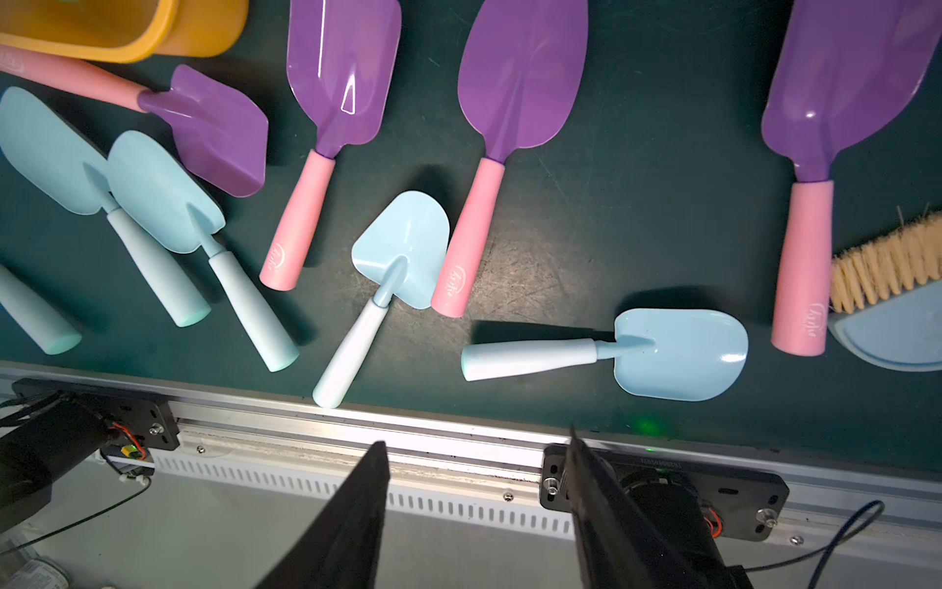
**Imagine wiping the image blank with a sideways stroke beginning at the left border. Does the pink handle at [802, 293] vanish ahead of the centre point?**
no

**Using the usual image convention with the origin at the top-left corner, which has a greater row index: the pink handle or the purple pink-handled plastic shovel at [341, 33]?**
the pink handle

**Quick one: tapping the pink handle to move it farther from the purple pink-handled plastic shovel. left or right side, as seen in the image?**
left

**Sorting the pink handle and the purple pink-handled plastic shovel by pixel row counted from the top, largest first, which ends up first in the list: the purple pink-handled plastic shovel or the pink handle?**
the pink handle

